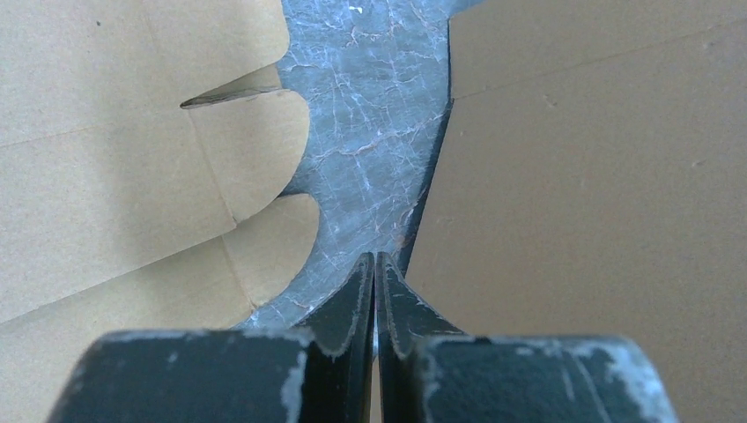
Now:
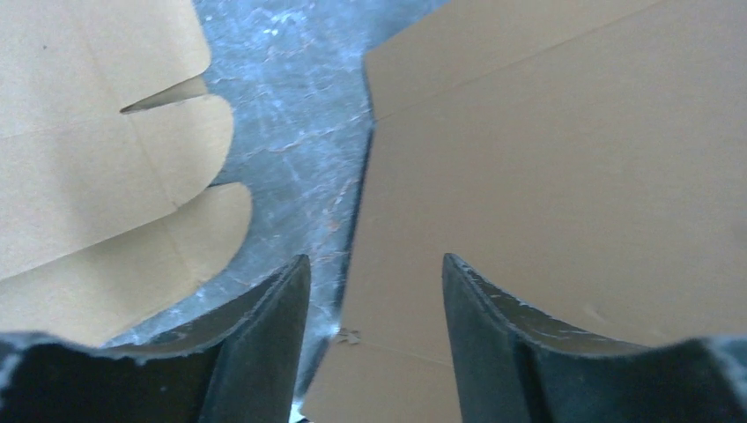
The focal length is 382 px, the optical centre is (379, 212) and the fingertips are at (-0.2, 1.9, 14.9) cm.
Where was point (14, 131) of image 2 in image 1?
[59, 129]
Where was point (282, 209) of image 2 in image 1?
[349, 221]
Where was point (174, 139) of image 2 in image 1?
[240, 142]
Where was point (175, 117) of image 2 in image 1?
[243, 115]
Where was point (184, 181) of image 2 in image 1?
[247, 194]
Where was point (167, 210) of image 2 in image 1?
[226, 227]
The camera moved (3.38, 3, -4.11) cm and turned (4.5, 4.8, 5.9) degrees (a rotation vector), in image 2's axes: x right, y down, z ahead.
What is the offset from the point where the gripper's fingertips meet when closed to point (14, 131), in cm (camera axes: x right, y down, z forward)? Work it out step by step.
Same point in image 1: (59, 129)
Lens distortion: small
Without the rotation = (59, 129) rotated by (-4.5, -4.8, -5.9) degrees = (-2, 192)
Shift in y = 192 − 131 = 61 px
Pixels from centre = 192 − 212 = -20 px
Depth = (focal length × move down − pixels from centre × move ahead) ÷ shift = (382 × 3 − (-20) × (-4.11)) ÷ 61 = (1146 − 82.2) ÷ 61 = 1063.8 ÷ 61 = 17.4 cm
Right of the camera ≈ -16.8 cm
Down from the camera ≈ -3.7 cm
Offset = (right, down, depth) − fingertips = (-16.8, -3.7, 17.4) − (-0.2, 1.9, 14.9) = (-16.6, -5.6, 2.5) cm
Between the fingers? no
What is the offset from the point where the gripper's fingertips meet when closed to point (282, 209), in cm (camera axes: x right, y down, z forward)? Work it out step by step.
Same point in image 1: (349, 221)
Lens distortion: small
Without the rotation = (349, 221) rotated by (-4.5, -4.8, -5.9) degrees = (319, 256)
Shift in y = 256 − 209 = 47 px
Pixels from centre = 256 − 212 = 44 px
Depth = (focal length × move down − pixels from centre × move ahead) ÷ shift = (382 × 3 − 44 × (-4.11)) ÷ 47 = (1146 − (-180.84)) ÷ 47 = 1326.84 ÷ 47 = 28.2 cm
Right of the camera = (x − centre x) × depth ÷ focal length = (282 − 379) × 28.2 ÷ 382 = -7.2 cm
Down from the camera = (y − centre y) × depth ÷ focal length = (209 − 212) × 28.2 ÷ 382 = -0.2 cm
Offset = (right, down, depth) − fingertips = (-7.2, -0.2, 28.2) − (-0.2, 1.9, 14.9) = (-7.0, -2.1, 13.3) cm
Between the fingers? no
